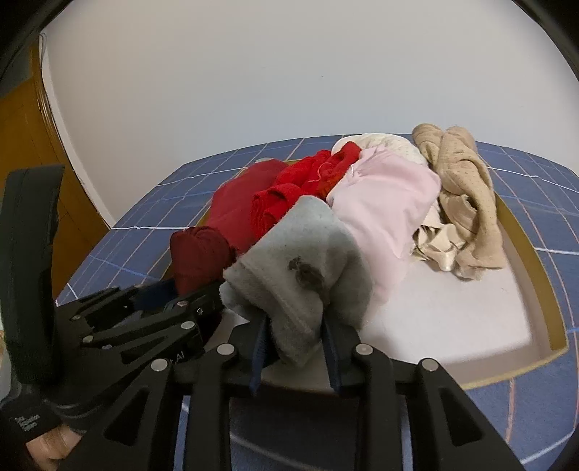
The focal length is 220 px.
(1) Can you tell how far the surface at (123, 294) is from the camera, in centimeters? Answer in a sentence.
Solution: The surface at (123, 294) lies at roughly 12.4 cm from the camera.
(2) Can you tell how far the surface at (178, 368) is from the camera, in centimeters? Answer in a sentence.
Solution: The surface at (178, 368) lies at roughly 6.5 cm from the camera.
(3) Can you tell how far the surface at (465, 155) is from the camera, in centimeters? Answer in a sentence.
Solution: The surface at (465, 155) lies at roughly 14.5 cm from the camera.
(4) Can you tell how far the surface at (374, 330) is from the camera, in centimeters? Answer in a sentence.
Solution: The surface at (374, 330) lies at roughly 13.1 cm from the camera.
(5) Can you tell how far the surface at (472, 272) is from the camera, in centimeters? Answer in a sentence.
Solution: The surface at (472, 272) lies at roughly 12.7 cm from the camera.
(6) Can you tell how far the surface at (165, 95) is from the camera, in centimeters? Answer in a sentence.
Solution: The surface at (165, 95) lies at roughly 44.7 cm from the camera.
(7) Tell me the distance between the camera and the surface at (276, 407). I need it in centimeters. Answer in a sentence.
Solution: The distance between the lens and the surface at (276, 407) is 11.1 cm.
